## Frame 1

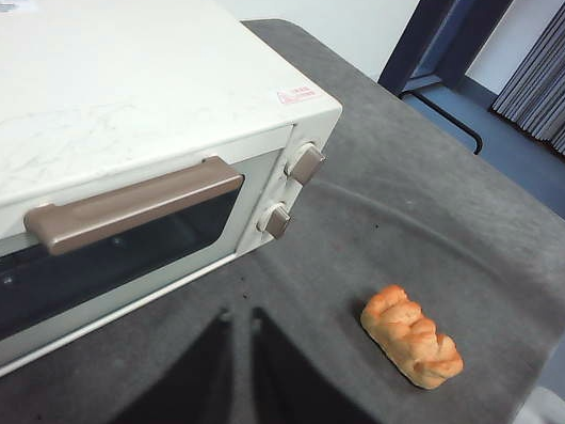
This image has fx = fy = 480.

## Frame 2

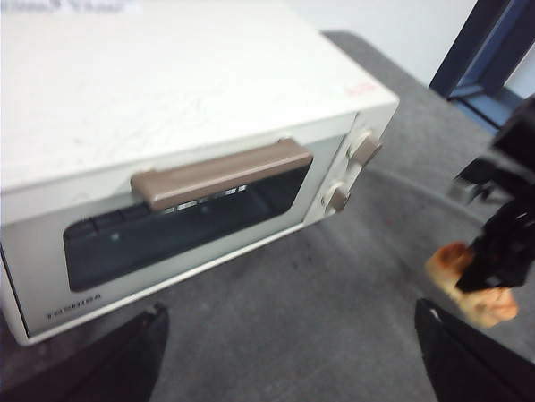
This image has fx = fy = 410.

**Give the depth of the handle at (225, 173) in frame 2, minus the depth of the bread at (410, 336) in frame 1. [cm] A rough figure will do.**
-20 cm

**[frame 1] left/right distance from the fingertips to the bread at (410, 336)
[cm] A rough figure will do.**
Right 16 cm

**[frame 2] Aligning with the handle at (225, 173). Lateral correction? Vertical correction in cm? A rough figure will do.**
Left 5 cm, up 0 cm

